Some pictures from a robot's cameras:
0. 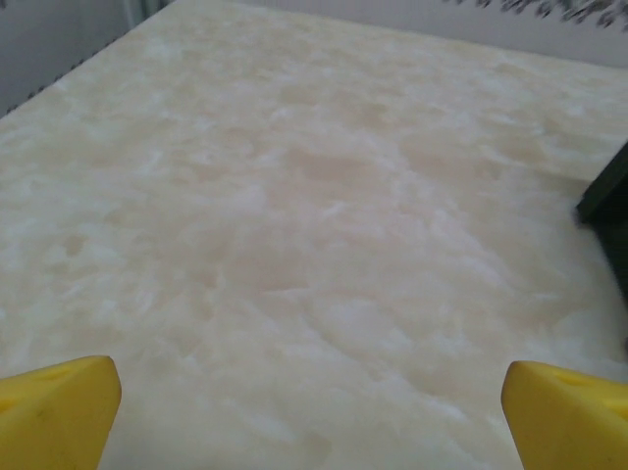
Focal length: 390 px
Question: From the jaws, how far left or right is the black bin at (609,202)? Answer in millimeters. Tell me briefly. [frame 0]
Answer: Close to 167 millimetres to the right.

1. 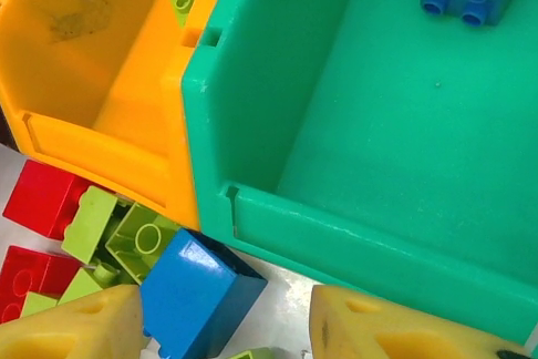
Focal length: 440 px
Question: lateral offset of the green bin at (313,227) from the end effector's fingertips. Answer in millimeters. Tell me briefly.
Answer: Estimate: 28 millimetres to the right.

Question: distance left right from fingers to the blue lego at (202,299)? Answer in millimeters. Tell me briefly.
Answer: Just about 8 millimetres to the left.

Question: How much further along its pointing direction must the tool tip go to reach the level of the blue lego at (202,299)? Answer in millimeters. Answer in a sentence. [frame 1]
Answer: I'd say 50 millimetres.

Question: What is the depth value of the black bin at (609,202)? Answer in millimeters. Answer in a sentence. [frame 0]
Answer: The camera is 213 millimetres from the black bin at (609,202).

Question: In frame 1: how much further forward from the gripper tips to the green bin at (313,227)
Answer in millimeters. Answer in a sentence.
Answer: I'd say 44 millimetres.

